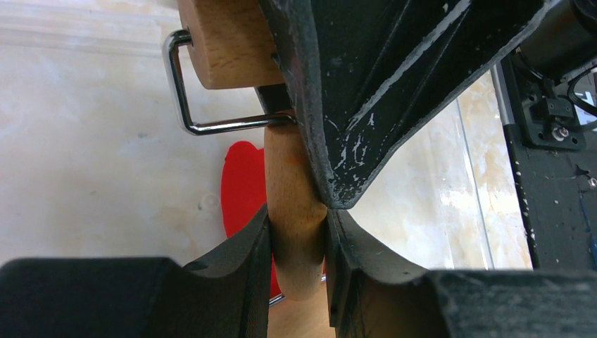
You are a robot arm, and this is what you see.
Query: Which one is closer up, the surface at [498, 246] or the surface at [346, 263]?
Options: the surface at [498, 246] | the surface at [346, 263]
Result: the surface at [346, 263]
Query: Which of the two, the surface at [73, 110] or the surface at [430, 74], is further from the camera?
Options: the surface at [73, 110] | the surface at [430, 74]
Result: the surface at [73, 110]
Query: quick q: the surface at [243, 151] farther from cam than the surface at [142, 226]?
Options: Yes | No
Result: Yes
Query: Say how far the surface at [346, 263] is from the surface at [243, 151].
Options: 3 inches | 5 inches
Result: 5 inches
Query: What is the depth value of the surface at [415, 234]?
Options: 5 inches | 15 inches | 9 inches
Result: 9 inches
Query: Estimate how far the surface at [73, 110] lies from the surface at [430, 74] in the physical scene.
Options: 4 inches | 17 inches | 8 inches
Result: 8 inches
